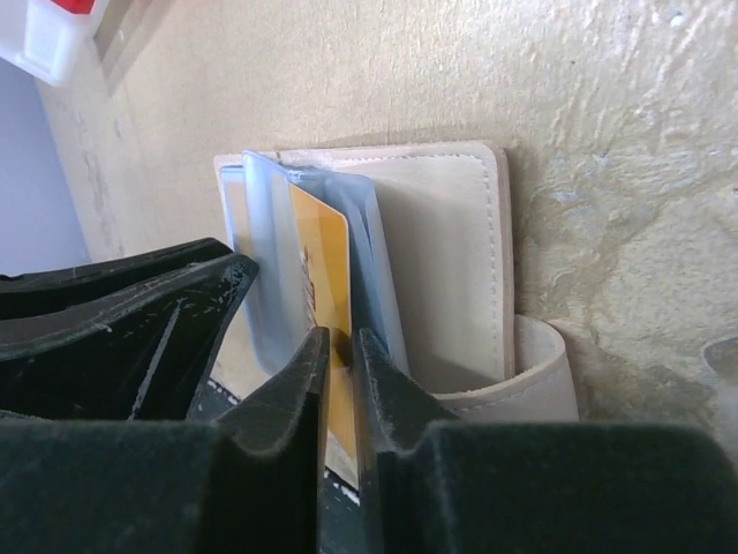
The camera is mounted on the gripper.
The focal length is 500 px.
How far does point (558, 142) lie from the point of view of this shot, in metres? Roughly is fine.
0.10 metres
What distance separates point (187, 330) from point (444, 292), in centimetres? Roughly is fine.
10 centimetres
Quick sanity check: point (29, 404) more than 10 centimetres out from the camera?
yes
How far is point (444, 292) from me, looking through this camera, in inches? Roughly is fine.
5 inches
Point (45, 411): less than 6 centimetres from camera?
no
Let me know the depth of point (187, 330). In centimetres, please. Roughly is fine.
18 centimetres
